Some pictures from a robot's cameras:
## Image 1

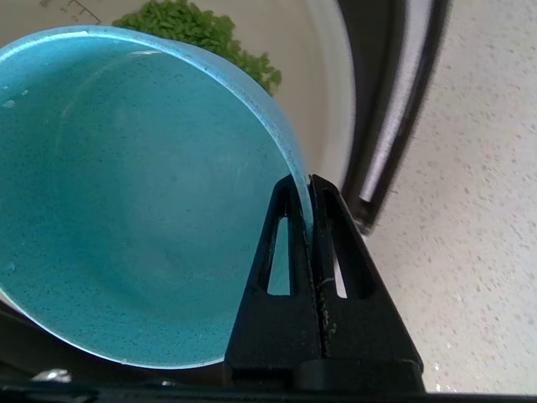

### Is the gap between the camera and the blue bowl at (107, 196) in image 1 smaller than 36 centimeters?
yes

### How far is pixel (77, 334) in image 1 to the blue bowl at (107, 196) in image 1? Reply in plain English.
It comes to 5.6 centimeters.

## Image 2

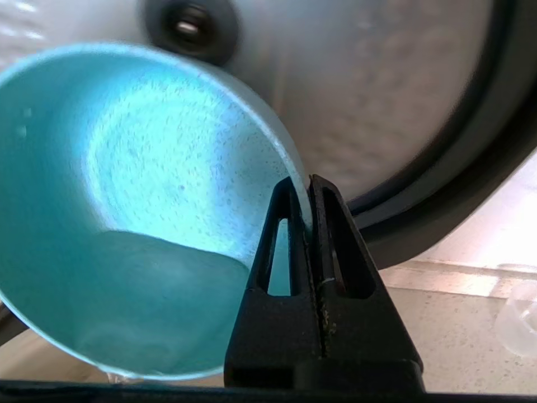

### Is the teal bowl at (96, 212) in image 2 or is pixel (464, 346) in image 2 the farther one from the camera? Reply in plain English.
Pixel (464, 346) in image 2 is deeper.

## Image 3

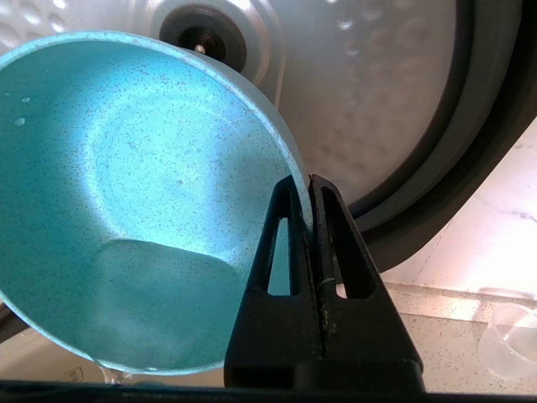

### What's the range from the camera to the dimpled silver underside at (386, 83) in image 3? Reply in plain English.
Roughly 15.9 centimeters.

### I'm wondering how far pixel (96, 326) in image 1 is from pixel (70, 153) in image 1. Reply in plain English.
Straight line: 6.9 centimeters.

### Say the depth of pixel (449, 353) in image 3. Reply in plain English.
Its depth is about 45.1 centimeters.

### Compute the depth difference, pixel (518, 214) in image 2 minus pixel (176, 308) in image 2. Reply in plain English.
About 23.6 centimeters.

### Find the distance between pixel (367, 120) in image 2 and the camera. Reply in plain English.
Depth: 15.5 centimeters.

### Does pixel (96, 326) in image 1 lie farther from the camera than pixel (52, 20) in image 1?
no

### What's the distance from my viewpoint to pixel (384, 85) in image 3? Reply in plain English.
About 16.0 centimeters from the camera.

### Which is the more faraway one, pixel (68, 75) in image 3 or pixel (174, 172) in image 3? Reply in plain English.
The farther one is pixel (174, 172) in image 3.

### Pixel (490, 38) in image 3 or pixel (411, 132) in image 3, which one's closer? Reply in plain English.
Pretty sure it's pixel (490, 38) in image 3.

